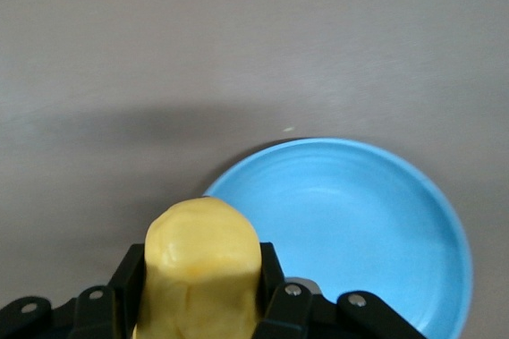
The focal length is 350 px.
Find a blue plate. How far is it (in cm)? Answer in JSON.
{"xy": [352, 217], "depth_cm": 25.3}
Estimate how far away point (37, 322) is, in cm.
10.1
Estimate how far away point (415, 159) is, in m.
0.250
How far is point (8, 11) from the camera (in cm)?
27.2
